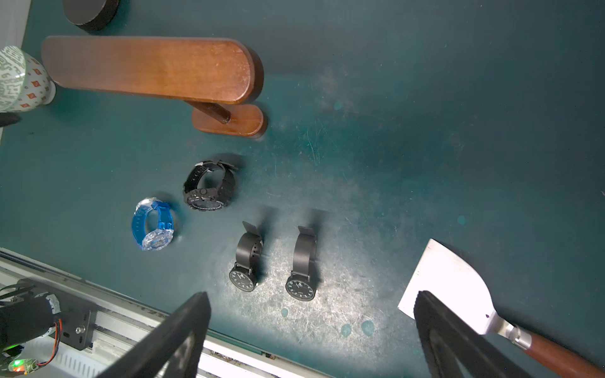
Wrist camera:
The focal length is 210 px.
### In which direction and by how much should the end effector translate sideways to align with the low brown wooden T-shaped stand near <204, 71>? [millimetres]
91 millimetres to the left

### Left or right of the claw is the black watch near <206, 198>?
left

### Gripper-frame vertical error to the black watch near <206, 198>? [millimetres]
59 millimetres down

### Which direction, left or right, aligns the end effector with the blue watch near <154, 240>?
left

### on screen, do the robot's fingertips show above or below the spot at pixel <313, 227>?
below

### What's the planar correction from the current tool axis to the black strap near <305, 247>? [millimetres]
6 millimetres to the left / 98 millimetres down

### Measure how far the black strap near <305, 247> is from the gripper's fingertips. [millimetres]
roughly 175 millimetres

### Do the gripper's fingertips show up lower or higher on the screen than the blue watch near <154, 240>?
lower

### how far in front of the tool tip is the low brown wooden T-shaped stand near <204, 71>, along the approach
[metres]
roughly 0.139 metres

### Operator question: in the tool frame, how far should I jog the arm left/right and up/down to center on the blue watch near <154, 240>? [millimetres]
237 millimetres to the left / 127 millimetres down

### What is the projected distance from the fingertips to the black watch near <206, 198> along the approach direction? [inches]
roughly 7.4 inches

